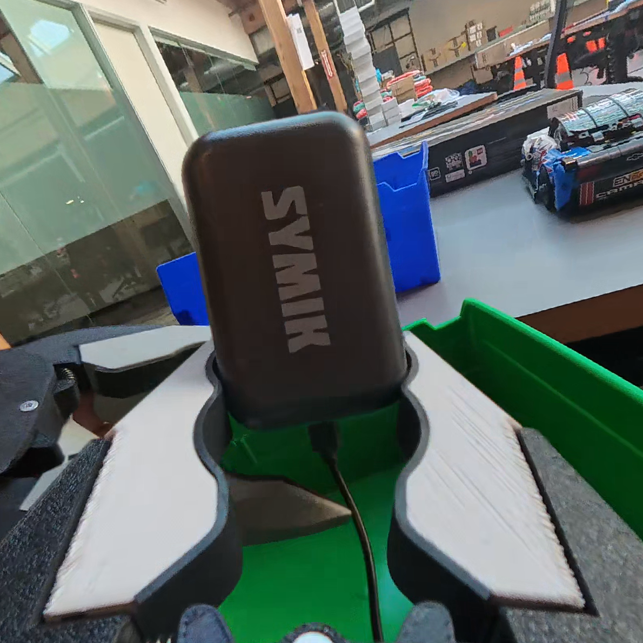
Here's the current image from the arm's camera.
When you look at this picture and think about how far things are from the camera, which would you say is nearer, the surface at <224, 517> or the surface at <235, 266>? The surface at <224, 517>.
When you look at this picture and think about how far things are from the camera, which would you say is nearer, the surface at <5, 330> or the surface at <374, 369>? The surface at <374, 369>.
When you look at this picture and think about how far things are from the camera, which would you say is nearer, the surface at <163, 7> or the surface at <511, 332>? The surface at <511, 332>.
depth of the surface at <388, 515>
(in centimeters) ~28.6 centimetres.
Can you estimate how far the surface at <224, 517> is from the surface at <163, 7> (centimeters)? ~652.8 centimetres.
Can you estimate how far the surface at <235, 266> is from the surface at <388, 515> (centimeters)? ~24.3 centimetres.
For the log: distance between the surface at <374, 369> and the surface at <5, 330> (centimeters)? ~430.7 centimetres.
